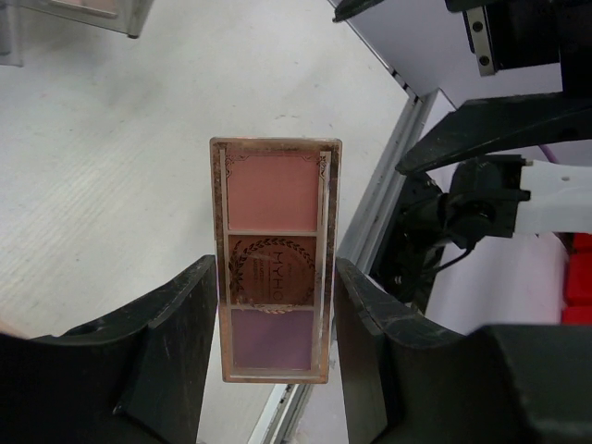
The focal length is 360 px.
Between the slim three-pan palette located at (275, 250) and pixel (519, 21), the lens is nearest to the slim three-pan palette located at (275, 250).
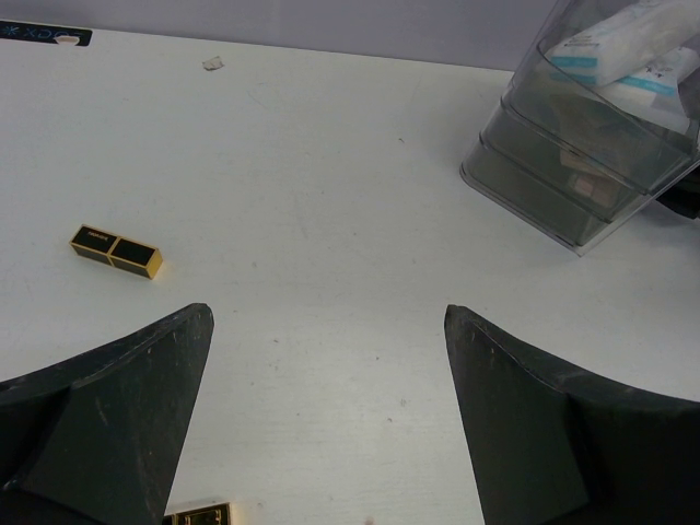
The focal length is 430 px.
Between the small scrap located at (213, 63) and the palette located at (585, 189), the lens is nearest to the palette.
